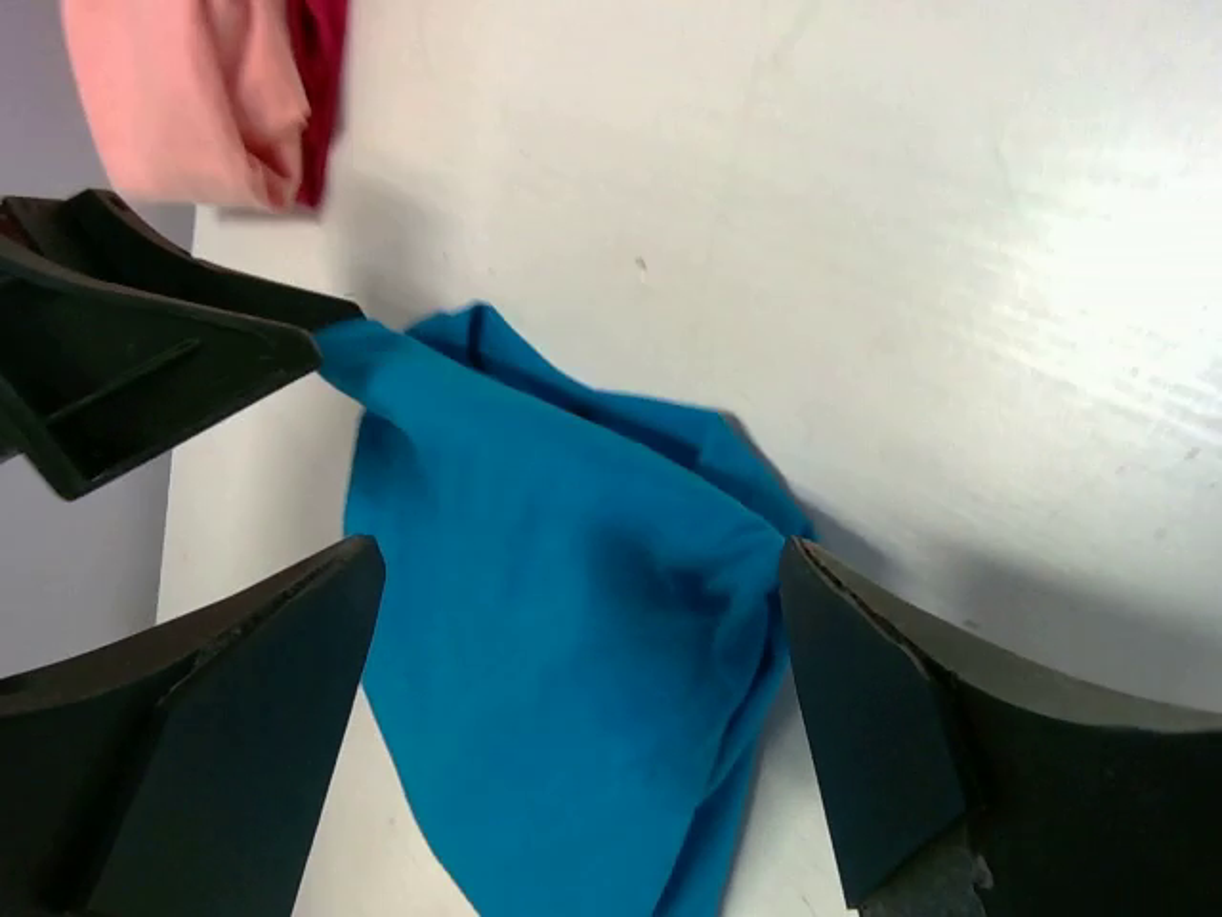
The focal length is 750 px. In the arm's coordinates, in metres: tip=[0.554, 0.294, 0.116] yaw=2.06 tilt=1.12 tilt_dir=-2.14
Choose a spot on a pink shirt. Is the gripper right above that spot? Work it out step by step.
Pink shirt: at (191, 94)
Where the gripper would land: (754, 537)
Error right in the picture ≈ -0.313 m
Error up in the picture ≈ 0.212 m
Picture right, in the arm's axes = (cos(yaw), sin(yaw)) = (cos(2.06), sin(2.06)) = (-0.470, 0.883)
Picture up, in the arm's axes = (-sin(yaw), cos(yaw)) = (-0.883, -0.470)
Move = error right × picture right + error up × picture up = -0.313 × (-0.470, 0.883) + 0.212 × (-0.883, -0.470) = (-0.040, -0.376) m
Goal = tip + move = (0.554, 0.294) + (-0.040, -0.376) = (0.514, -0.082) m
Distance to move = √((-0.040)² + (-0.376)²) = 0.378 m
Lined up (within 0.02 m)? 0.378 ≥ 0.02, so no
